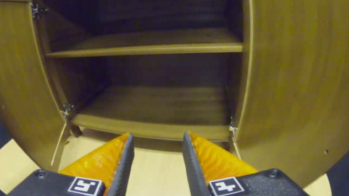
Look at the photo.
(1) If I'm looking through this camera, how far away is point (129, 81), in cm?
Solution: about 83.2 cm
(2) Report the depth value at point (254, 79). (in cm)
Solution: about 31.9 cm
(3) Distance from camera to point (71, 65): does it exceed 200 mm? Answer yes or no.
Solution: yes
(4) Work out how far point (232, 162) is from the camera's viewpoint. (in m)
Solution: about 0.105 m
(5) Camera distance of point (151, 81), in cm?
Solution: about 81.3 cm
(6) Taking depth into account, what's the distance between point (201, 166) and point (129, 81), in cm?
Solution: about 77.5 cm
